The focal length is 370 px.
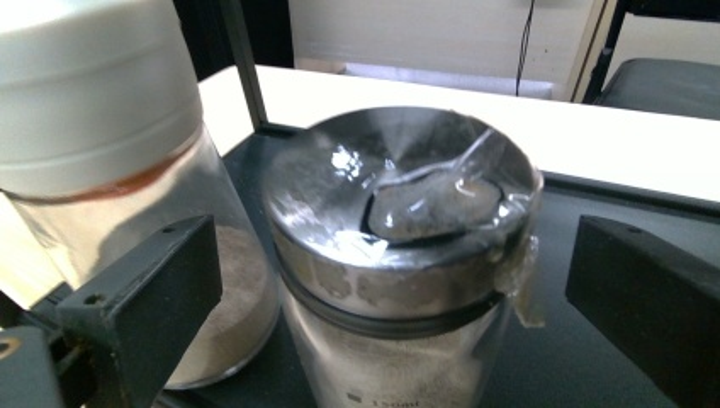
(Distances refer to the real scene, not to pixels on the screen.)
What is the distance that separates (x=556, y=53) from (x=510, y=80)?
184 mm

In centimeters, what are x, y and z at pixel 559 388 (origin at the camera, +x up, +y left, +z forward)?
(-9.5, -10.3, 18.9)

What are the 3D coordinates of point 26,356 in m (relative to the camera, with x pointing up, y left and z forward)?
(-0.021, 0.046, 0.051)

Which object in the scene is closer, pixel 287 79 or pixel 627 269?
pixel 627 269

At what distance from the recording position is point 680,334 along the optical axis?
0.067 meters

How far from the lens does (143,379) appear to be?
0.065 metres

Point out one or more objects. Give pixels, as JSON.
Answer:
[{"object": "steel-lidded jar", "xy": [408, 255]}, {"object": "metal-lidded jar", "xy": [399, 204]}]

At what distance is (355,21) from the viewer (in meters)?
1.617

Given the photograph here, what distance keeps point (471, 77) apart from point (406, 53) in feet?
0.976

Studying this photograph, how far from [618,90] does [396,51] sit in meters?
0.953

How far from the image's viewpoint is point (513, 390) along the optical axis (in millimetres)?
190

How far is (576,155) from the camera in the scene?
0.355 meters

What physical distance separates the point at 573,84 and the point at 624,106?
60.9 cm

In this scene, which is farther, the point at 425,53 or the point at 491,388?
the point at 425,53

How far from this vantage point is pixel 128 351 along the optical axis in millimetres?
61

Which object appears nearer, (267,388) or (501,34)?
(267,388)

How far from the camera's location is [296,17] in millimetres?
1729

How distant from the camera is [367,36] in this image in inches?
64.41
